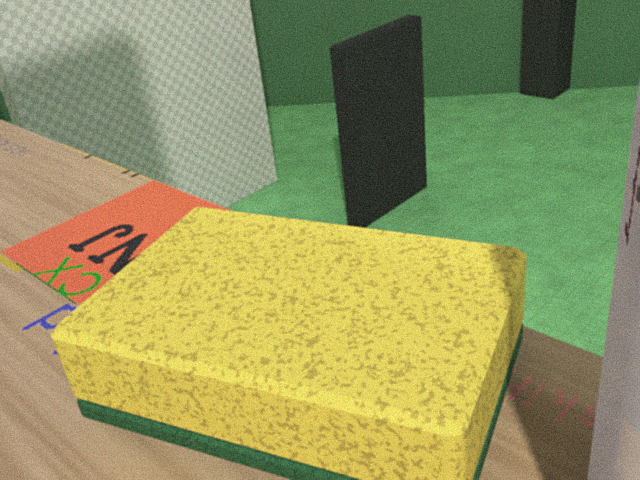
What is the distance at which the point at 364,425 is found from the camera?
0.444ft

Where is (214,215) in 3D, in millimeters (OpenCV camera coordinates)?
(-32, -7, 209)

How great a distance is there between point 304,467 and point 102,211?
17.2 centimetres

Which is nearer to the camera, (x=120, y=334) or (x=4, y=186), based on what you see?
(x=120, y=334)

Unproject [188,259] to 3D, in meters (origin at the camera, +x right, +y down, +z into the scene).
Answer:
(-0.036, 0.005, 0.188)

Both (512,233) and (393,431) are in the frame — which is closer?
(393,431)

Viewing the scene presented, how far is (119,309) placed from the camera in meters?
0.171

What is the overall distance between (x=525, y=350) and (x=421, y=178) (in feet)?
4.669

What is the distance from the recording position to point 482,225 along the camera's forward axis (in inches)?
56.83

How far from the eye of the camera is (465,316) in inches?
6.06

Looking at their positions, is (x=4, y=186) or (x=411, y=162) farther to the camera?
(x=411, y=162)

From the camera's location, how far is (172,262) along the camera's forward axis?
188mm

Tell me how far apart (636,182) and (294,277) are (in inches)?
3.94

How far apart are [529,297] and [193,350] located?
1135 millimetres

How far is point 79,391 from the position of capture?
174mm

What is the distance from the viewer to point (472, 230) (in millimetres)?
1431

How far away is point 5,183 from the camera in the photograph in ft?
1.063
